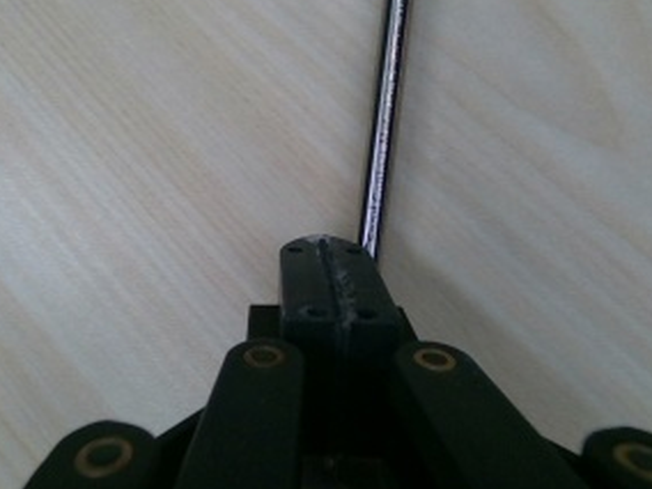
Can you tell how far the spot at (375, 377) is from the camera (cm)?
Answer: approx. 7.6 cm
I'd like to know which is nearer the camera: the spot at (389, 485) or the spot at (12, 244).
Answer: the spot at (389, 485)
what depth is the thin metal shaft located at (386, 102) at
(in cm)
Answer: approx. 11.8 cm
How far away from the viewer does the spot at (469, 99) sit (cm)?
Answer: approx. 12.1 cm
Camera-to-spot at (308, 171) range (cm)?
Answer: approx. 11.9 cm
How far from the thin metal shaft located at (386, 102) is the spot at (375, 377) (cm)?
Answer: approx. 6.8 cm
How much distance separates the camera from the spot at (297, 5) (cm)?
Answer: approx. 12.1 cm
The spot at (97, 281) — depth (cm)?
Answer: approx. 11.7 cm
